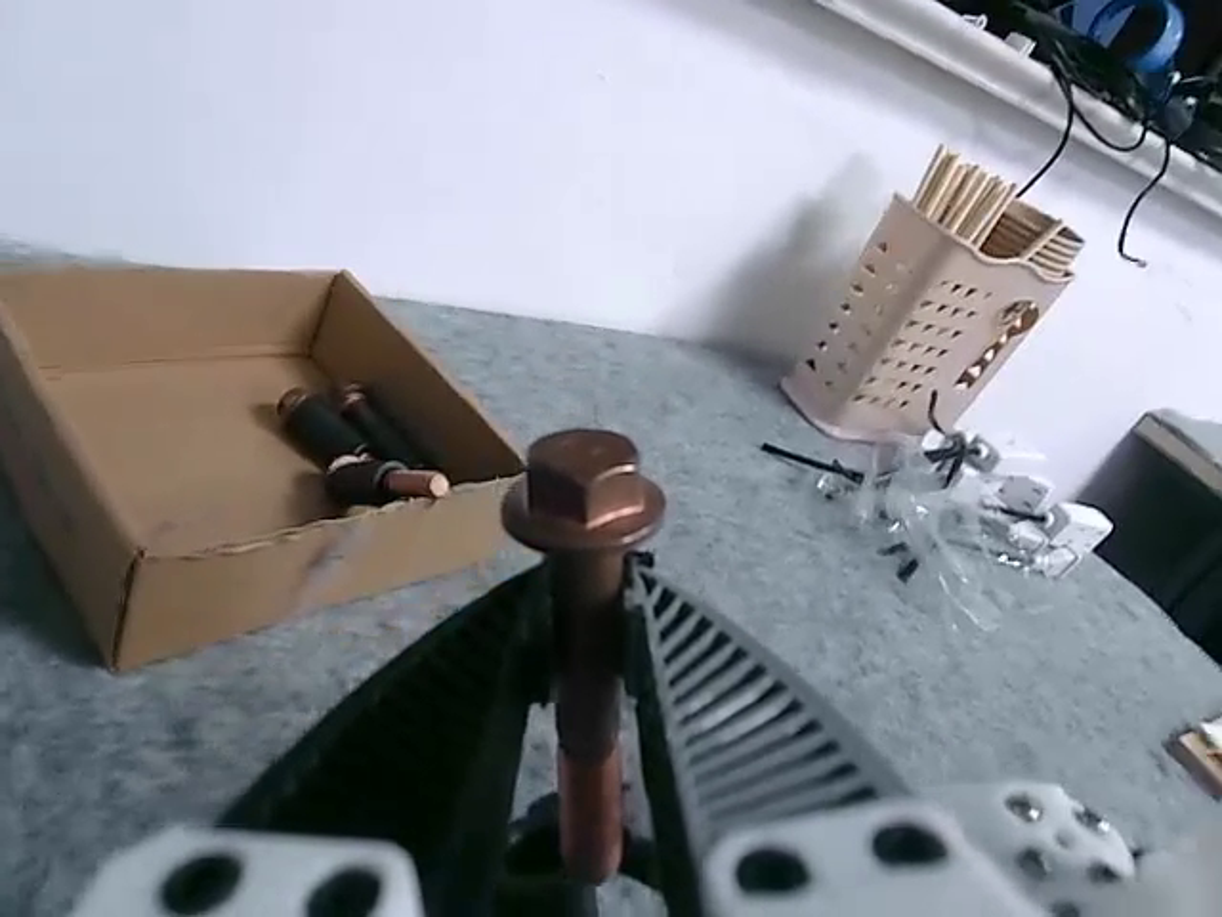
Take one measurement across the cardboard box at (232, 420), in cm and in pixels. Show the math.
Physical span ≈ 15.6 cm
Edges: (15, 487), (432, 360)
Span in the image = √((432 − 15)² + (487 − 360)²) = 436 px
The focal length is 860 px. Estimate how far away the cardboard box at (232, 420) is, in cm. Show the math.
Distance = focal length × physical span / span in the image = 860 × 15.6 / 436 = 30.8 cm
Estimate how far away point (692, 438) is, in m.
0.526
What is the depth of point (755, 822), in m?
0.083
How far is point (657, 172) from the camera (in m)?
0.547
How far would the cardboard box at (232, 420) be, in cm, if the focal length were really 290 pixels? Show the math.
Distance = focal length × physical span / span in the image = 290 × 15.6 / 436 = 10.4 cm
